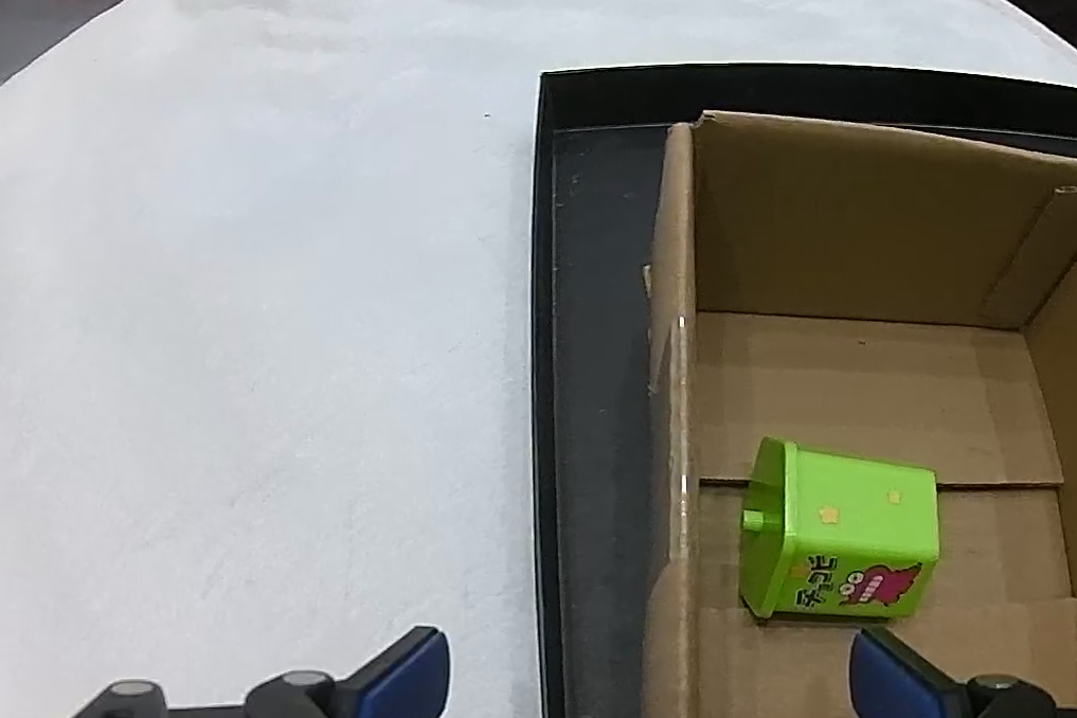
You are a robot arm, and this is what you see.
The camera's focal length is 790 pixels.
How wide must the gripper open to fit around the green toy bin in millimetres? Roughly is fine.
58 millimetres
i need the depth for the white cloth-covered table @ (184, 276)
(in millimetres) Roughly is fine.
306 millimetres
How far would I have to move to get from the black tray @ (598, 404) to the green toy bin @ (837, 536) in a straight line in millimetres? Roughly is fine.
107 millimetres
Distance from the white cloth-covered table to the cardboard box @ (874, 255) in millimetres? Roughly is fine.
291 millimetres
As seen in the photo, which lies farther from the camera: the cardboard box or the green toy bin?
the cardboard box
